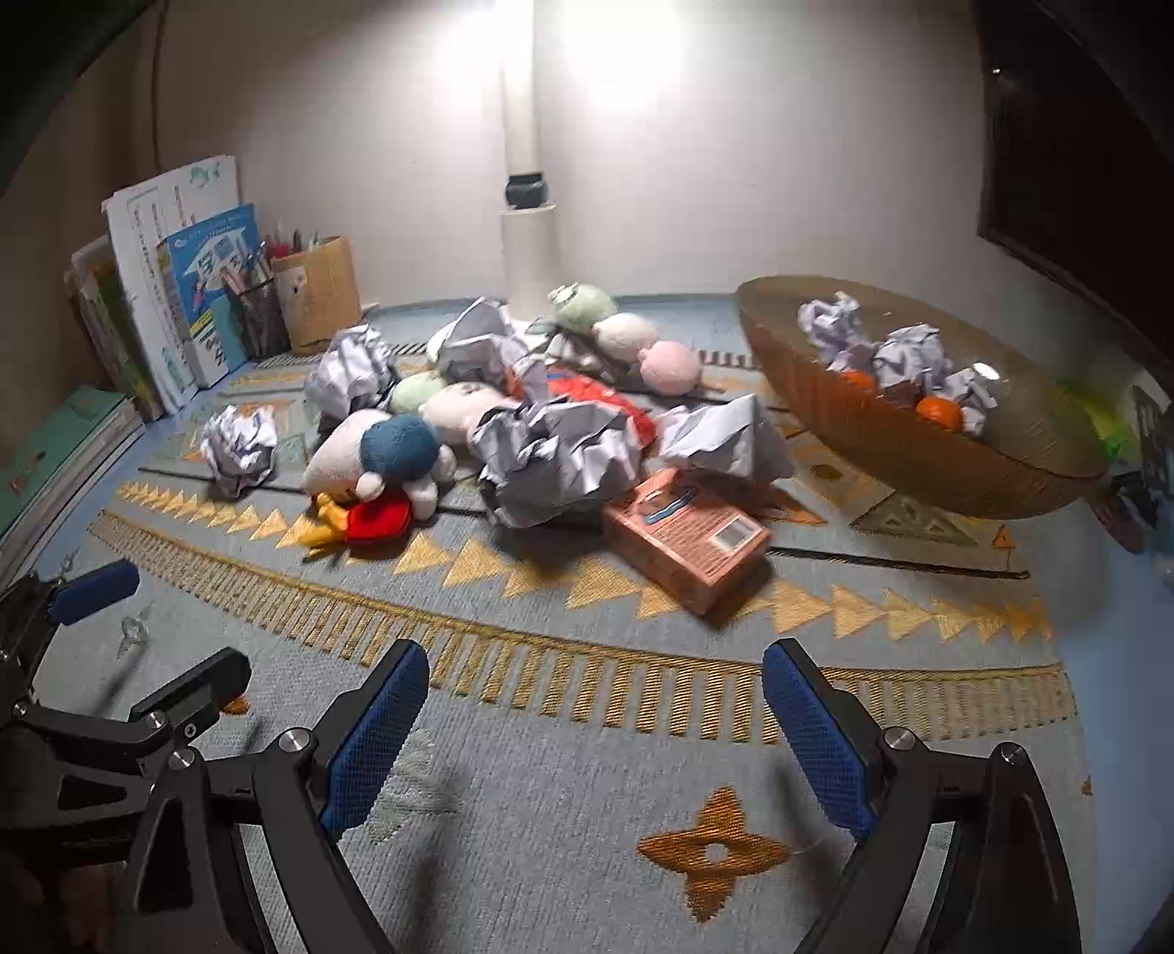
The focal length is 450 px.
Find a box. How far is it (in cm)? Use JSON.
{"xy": [690, 541], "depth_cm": 16.6}
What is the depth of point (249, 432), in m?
0.222
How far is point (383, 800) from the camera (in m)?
0.113
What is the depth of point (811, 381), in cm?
17.4
